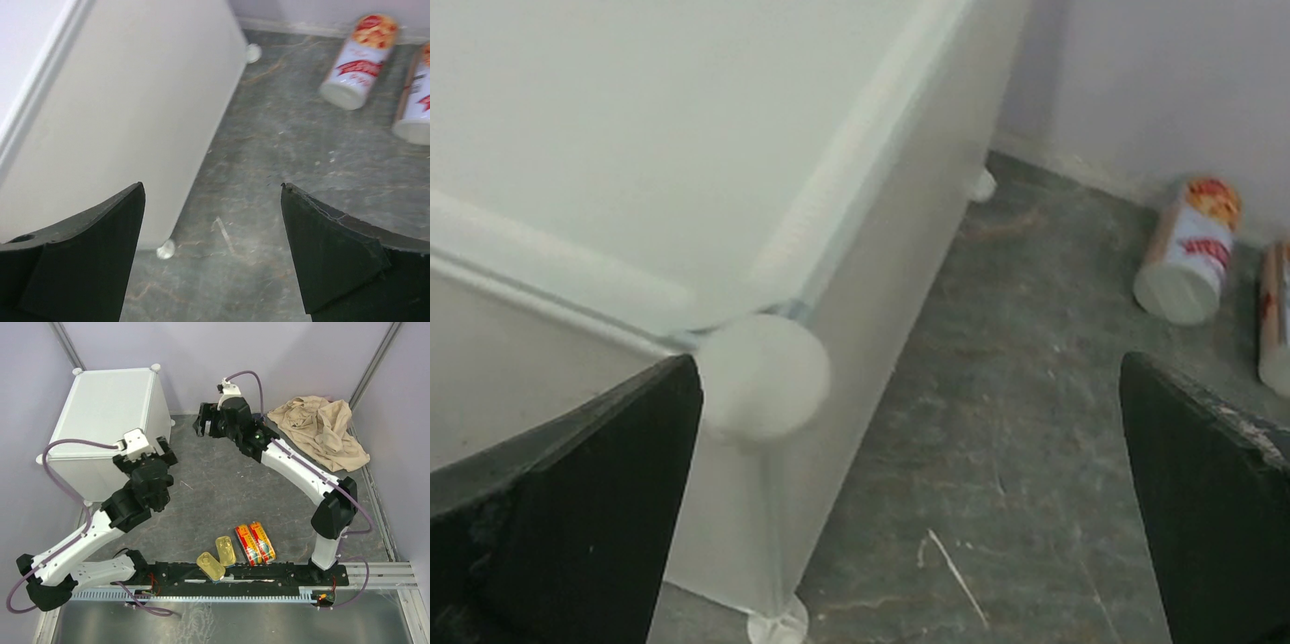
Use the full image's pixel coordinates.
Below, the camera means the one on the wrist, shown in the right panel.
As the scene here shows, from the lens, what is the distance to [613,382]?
0.219 m

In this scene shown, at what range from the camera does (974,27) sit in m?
0.308

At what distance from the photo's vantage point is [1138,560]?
1.593 feet

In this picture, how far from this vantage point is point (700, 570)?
390mm

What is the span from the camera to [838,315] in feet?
0.800

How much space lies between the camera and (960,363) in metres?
0.557

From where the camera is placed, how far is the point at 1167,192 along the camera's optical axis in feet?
2.123

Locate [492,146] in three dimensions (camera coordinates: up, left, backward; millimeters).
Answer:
(52, 108, -219)

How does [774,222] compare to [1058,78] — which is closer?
[774,222]

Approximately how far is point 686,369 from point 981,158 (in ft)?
1.579

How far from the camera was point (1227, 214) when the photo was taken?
0.583 metres

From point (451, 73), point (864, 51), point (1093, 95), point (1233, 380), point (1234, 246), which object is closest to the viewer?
point (451, 73)

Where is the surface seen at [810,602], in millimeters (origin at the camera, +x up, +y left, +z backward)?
(-171, 29, -458)

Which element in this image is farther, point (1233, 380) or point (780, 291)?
point (1233, 380)

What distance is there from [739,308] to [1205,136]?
0.538 meters

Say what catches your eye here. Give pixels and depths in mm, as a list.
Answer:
- round corner knob (766, 375): 183 mm

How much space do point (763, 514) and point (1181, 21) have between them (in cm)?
48.9

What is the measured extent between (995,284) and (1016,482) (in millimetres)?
171
